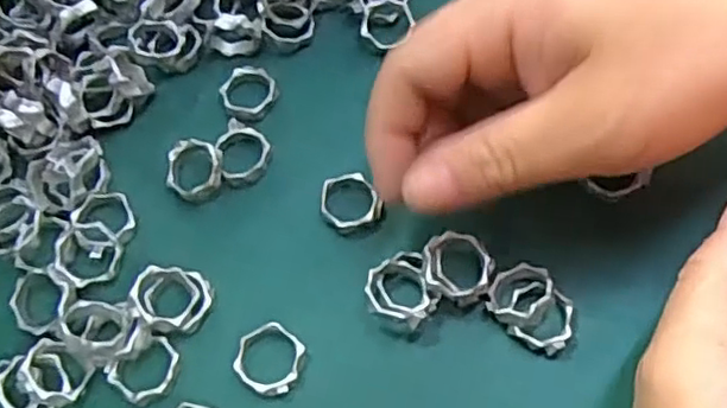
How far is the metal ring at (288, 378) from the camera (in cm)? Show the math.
Edge pixels: (241, 337), (297, 381)
Real size ~ 2.3 cm
Apparent size = sqrt((297 - 241)**2 + (381 - 337)**2) = 71 px
Focal length ~ 730 px
Depth = focal length * real size / apparent size = 730 * 2.3 / 71 = 23.6 cm
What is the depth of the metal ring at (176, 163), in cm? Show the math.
Edge pixels: (193, 138), (193, 202)
Real size ~ 2.3 cm
Apparent size = 202 - 138 = 64 px
Depth = focal length * real size / apparent size = 730 * 2.3 / 64 = 26.2 cm
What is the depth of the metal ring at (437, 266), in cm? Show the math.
Edge pixels: (459, 233), (459, 306)
Real size ~ 2.3 cm
Apparent size = 306 - 233 = 73 px
Depth = focal length * real size / apparent size = 730 * 2.3 / 73 = 23.0 cm
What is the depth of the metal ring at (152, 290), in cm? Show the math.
Edge pixels: (128, 298), (213, 298)
Real size ~ 2.8 cm
Apparent size = 213 - 128 = 85 px
Depth = focal length * real size / apparent size = 730 * 2.8 / 85 = 24.0 cm
